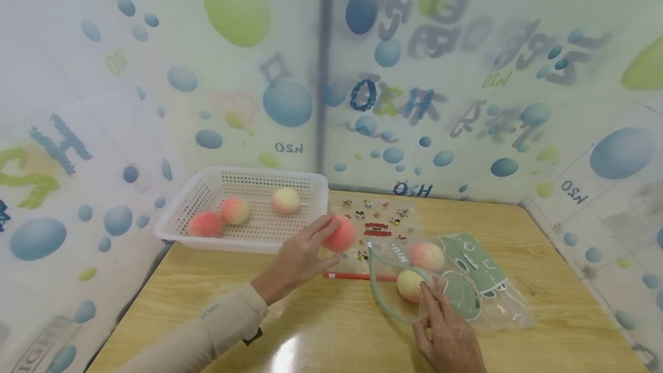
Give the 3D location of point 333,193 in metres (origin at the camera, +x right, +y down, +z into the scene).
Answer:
(-0.010, 0.027, 0.769)

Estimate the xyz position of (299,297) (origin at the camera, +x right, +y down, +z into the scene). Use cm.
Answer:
(-7.7, 25.5, 50.7)

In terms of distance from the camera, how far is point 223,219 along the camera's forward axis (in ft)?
1.978

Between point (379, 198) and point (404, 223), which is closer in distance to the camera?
point (404, 223)

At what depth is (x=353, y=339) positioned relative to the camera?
458mm

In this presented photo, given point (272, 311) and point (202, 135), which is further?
point (202, 135)

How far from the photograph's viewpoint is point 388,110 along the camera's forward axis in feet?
2.035

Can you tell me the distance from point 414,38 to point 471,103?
0.221m

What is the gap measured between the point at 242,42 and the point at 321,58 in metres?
0.164

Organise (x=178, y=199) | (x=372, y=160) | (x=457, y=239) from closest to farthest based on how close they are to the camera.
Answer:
(x=178, y=199) < (x=457, y=239) < (x=372, y=160)

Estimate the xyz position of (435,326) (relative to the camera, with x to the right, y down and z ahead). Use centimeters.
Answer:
(14.7, 23.2, 36.6)

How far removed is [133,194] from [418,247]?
608 millimetres

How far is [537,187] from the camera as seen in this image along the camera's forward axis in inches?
29.57

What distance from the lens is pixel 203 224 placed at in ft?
1.812

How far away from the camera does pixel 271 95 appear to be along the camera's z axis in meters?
0.584

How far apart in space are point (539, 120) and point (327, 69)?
0.542 metres

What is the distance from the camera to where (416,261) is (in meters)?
0.555

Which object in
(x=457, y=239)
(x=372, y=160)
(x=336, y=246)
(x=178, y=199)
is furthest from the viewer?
(x=372, y=160)

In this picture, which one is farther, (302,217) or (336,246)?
(302,217)

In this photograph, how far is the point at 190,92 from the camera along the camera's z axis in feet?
1.870

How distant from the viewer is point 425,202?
0.790m

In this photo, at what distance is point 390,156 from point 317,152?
211mm

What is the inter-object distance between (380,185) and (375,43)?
43.1 cm
